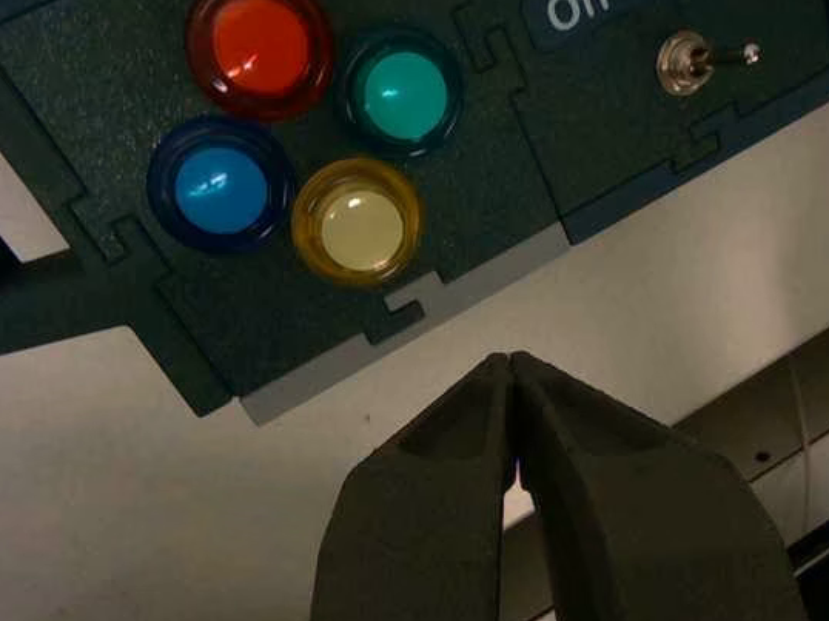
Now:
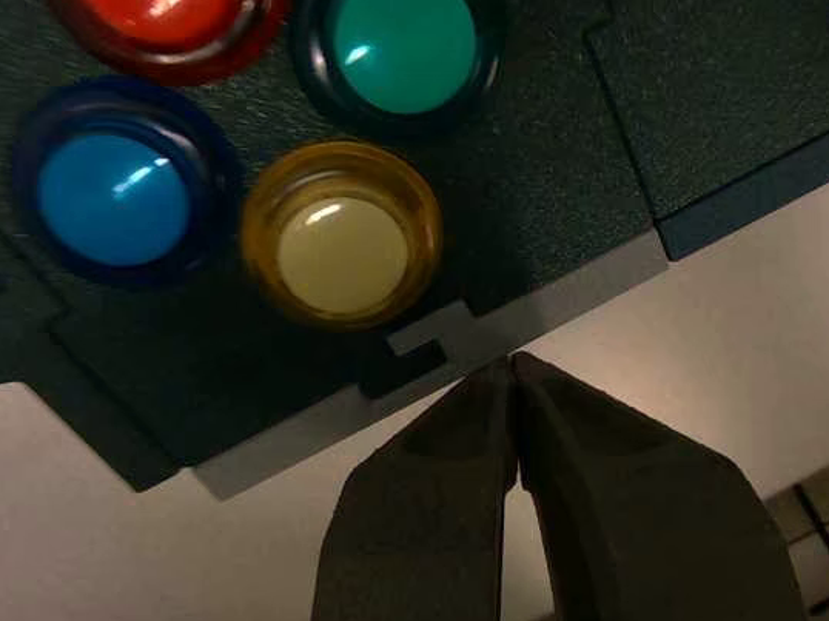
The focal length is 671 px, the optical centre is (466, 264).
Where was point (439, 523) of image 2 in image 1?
on the gripper
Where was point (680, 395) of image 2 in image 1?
[549, 343]
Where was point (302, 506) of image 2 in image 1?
[214, 443]
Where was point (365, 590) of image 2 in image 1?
on the gripper
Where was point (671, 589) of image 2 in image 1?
on the gripper
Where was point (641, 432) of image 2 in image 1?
on the gripper
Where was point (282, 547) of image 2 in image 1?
[193, 487]
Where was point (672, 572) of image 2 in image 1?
on the gripper
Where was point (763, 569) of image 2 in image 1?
on the gripper
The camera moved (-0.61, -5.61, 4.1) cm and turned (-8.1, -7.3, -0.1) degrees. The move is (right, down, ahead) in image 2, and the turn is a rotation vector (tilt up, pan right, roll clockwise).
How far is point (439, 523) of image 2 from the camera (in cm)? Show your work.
Same point in image 1: it moves with the camera, so can't triangulate
Depth by eye ≈ 7.4 cm
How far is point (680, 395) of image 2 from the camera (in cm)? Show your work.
Same point in image 1: (549, 343)
Lens distortion: small
With the camera's turn undone = (549, 343) rotated by (8.1, 7.3, 0.1) degrees = (637, 249)
Shift in y = 249 − 395 = -146 px
Pixels from centre = 249 − 264 = -15 px
Depth = (focal length × move down − pixels from centre × move ahead) ÷ shift = (671 × (-5.61) − (-15) × 4.1) ÷ (-146) = (-3764.31 − (-61.5)) ÷ (-146) = -3702.81 ÷ (-146) = 25.4 cm
